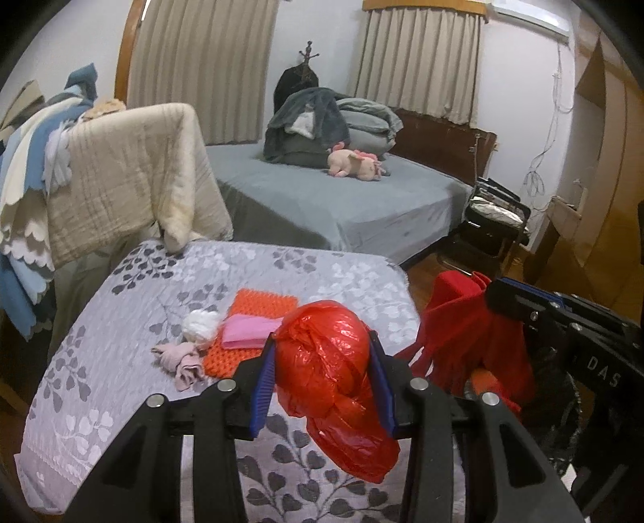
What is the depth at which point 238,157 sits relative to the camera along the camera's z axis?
1429 mm

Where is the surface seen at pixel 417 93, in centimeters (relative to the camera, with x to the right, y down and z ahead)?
(98.1, -184.2, 187.4)

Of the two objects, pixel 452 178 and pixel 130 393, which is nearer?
pixel 130 393

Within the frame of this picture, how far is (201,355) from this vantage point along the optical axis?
26.2cm

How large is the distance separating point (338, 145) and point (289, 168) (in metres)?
0.298

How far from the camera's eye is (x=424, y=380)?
7.6 centimetres

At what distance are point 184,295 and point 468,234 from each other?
7.186 ft

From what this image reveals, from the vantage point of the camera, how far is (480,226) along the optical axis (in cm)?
127.9

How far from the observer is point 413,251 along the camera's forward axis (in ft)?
4.035

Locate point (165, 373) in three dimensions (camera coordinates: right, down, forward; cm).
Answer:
(-19.0, 12.1, 24.0)

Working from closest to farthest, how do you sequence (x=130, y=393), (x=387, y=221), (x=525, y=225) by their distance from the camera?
1. (x=130, y=393)
2. (x=387, y=221)
3. (x=525, y=225)

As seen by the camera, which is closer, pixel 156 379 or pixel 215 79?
pixel 156 379

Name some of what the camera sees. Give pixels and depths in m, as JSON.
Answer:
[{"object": "white ball", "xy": [199, 324], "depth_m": 0.254}, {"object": "orange mat", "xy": [265, 303], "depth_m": 0.336}, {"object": "grey floral table cover", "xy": [121, 306], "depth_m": 0.300}, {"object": "crumpled red plastic bag", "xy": [326, 362], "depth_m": 0.096}, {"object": "pale pink rag", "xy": [181, 360], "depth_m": 0.230}]

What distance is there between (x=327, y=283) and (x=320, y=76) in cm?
313.9

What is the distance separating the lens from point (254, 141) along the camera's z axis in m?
2.395

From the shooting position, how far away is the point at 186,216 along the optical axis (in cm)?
41.1

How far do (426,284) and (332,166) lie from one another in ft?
2.763

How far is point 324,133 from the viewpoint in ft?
4.067
